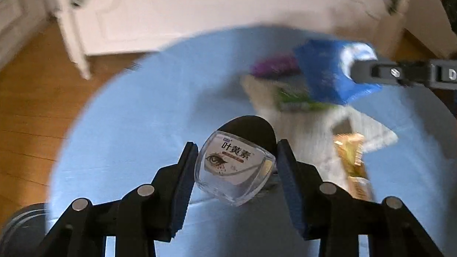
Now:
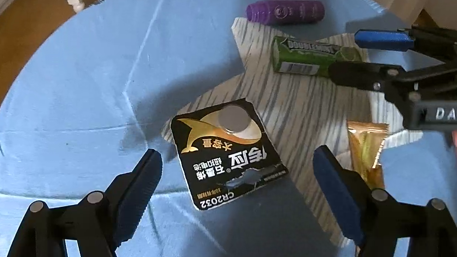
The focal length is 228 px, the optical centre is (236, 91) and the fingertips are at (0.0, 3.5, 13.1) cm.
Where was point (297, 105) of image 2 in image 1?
[295, 133]
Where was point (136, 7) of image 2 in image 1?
[166, 72]
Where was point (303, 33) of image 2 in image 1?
[297, 81]
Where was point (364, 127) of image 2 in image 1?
[346, 138]
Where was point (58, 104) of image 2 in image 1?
[118, 146]
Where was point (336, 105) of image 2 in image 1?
[324, 128]
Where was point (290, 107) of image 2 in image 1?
[291, 134]
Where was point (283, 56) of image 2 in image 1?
[283, 99]
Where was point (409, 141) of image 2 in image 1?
[386, 145]
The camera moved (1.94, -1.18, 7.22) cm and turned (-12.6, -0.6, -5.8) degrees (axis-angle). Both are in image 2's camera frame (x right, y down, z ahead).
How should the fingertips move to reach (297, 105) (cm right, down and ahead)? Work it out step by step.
In image 1: (295, 133)
Lens distortion: too large to triangulate
Depth by eye ~ 17.0 cm
Right of the camera = (x - centre x) * depth / focal length = (297 - 236) * 17.0 / 228 = 4.5 cm
Down from the camera = (y - centre y) * depth / focal length = (105 - 91) * 17.0 / 228 = 1.0 cm
Offset = (right, down, depth) - fingertips = (4.5, 1.0, 17.0) - (0.0, 3.5, 13.1) = (4.5, -2.5, 3.9) cm
Would the fingertips close on that exact spot? no
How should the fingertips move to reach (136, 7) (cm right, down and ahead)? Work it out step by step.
In image 1: (166, 72)
Lens distortion: too large to triangulate
Depth by eye ~ 20.7 cm
Right of the camera ~ -10.3 cm
Down from the camera ~ -8.6 cm
Offset = (right, down, depth) - fingertips = (-10.3, -8.6, 20.7) - (0.0, 3.5, 13.1) = (-10.3, -12.1, 7.6) cm
Would the fingertips close on that exact spot? no
